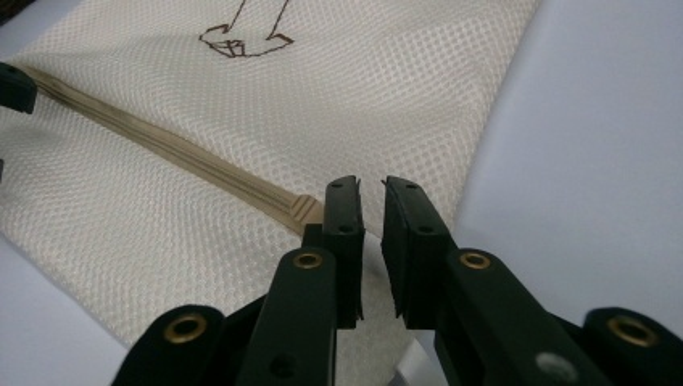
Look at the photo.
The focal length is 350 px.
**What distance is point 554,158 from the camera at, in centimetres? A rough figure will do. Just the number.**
16

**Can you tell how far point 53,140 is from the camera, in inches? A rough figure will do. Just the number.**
8

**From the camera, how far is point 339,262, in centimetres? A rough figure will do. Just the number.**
8

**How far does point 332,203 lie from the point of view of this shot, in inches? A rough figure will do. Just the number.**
3

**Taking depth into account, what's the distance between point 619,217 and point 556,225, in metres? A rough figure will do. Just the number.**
0.03

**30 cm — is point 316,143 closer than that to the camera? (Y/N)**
Y.

